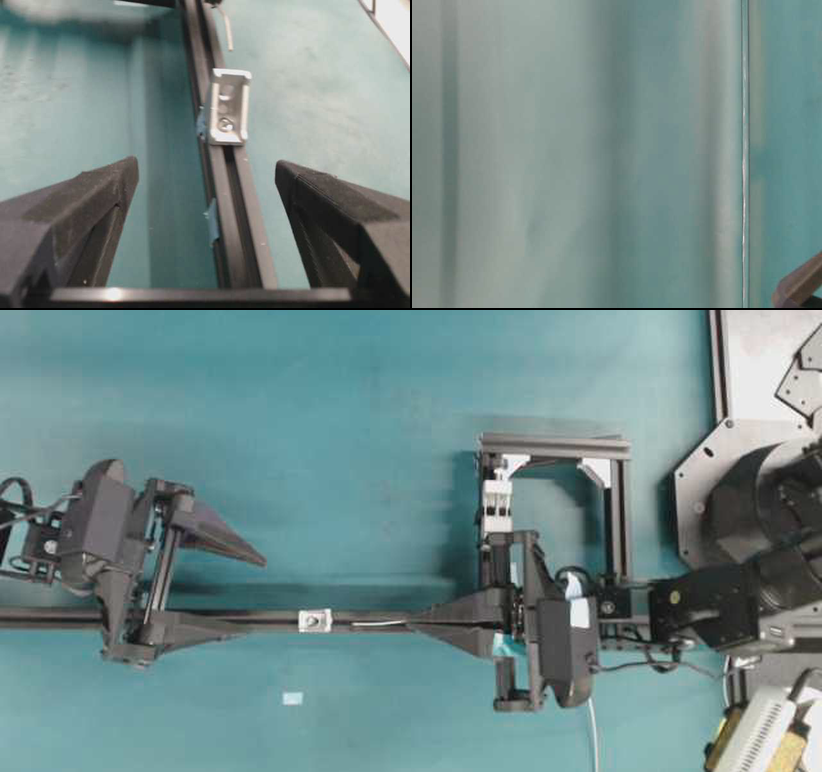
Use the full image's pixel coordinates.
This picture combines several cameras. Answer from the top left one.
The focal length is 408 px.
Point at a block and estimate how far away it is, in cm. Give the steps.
Location: (227, 106)
Opposite edges: (227, 144), (231, 69)
Size in the image = sqrt((231 - 227)**2 + (144 - 69)**2) = 75 px
Physical size ~ 3.8 cm
Depth = focal length * physical size / size in the image = 408 * 3.8 / 75 = 20.7 cm
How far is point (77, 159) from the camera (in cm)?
22.9
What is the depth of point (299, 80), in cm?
32.4
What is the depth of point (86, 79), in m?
0.275
